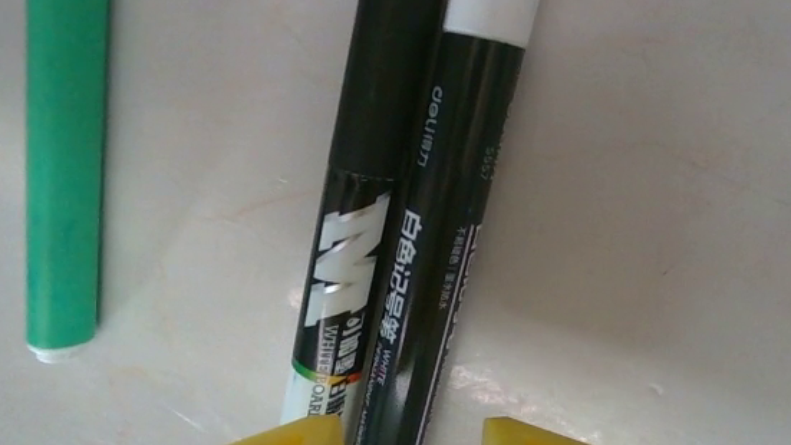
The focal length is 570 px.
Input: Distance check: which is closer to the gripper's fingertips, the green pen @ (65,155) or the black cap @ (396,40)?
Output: the black cap
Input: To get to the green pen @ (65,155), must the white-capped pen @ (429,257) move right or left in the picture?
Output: left
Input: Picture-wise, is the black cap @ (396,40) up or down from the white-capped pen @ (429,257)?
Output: up
